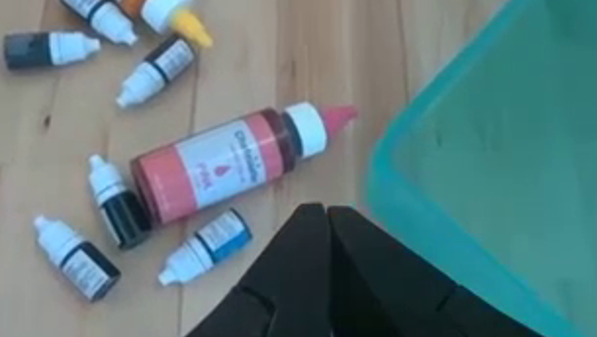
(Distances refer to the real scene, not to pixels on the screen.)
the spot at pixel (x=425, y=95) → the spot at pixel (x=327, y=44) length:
0.073 meters
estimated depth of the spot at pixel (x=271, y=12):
0.373 meters
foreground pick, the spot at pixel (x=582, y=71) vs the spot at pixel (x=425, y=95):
The spot at pixel (x=425, y=95)
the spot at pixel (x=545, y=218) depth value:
0.364 meters
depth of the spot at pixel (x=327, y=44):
0.374 meters
